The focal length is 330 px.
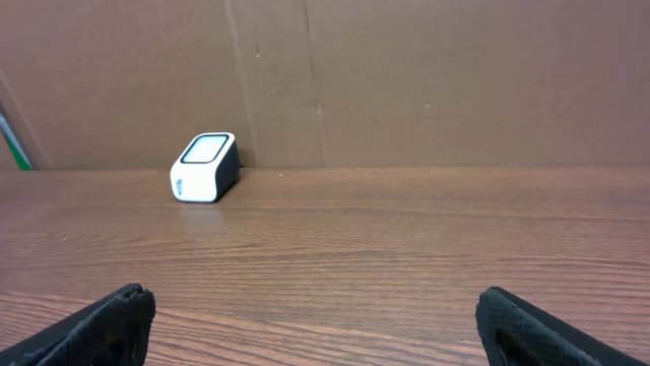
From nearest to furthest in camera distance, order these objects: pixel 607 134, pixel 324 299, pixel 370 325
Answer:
pixel 370 325 < pixel 324 299 < pixel 607 134

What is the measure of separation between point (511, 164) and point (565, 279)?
288 millimetres

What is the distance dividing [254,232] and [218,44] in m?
0.360

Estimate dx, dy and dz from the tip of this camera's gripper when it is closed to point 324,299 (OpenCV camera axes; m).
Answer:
(0.003, 0.088, 0.249)

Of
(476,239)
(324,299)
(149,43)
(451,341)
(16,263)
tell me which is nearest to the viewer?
(451,341)

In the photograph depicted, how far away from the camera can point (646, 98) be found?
485mm

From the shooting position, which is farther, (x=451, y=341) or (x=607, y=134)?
(x=607, y=134)

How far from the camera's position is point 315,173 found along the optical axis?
0.638 m

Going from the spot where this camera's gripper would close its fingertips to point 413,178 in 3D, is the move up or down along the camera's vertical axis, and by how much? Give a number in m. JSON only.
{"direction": "up", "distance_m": 0.040}

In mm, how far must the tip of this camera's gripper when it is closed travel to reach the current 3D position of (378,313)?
249

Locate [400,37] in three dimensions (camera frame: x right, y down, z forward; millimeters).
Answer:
(126, -231, 526)

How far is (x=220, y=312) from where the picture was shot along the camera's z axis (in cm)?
34.2

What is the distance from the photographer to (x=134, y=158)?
778mm

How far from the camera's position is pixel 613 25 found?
45.7cm

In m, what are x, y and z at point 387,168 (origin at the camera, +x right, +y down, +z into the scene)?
(0.123, -0.025, 0.622)

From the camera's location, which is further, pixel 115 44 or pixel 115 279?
pixel 115 44

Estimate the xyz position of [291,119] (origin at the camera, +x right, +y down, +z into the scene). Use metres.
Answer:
(-0.058, -0.119, 0.633)

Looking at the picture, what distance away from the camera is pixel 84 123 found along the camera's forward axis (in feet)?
2.545

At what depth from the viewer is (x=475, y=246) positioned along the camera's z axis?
392 mm

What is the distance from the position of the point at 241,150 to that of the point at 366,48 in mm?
324

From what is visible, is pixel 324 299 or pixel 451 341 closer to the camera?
pixel 451 341

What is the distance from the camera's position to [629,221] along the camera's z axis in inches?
15.90

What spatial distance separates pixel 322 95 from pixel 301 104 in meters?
0.045

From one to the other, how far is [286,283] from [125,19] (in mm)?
600

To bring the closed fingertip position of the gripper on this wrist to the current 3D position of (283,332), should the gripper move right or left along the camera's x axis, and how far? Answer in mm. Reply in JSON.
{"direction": "left", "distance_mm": 36}

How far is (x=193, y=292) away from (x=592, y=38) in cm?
63.6

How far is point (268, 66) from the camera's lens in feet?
1.961
